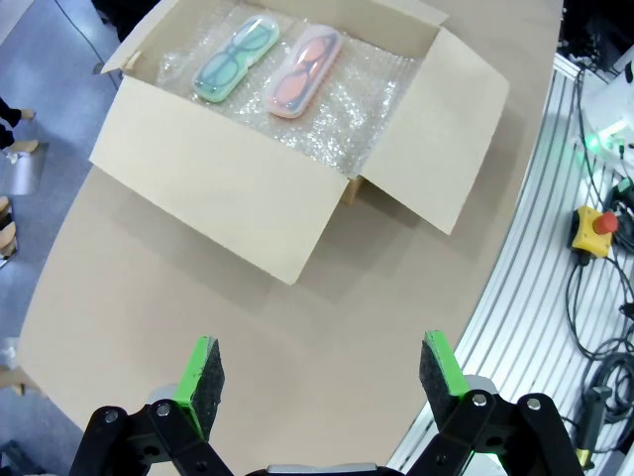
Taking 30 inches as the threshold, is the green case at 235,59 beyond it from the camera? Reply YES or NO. NO
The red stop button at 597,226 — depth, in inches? 20.2 inches
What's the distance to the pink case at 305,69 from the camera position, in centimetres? 47.7 centimetres
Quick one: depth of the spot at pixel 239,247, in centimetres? 38.7 centimetres
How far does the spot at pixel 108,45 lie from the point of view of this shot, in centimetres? 162.4 centimetres
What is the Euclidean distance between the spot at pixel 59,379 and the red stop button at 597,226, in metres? 0.954 metres
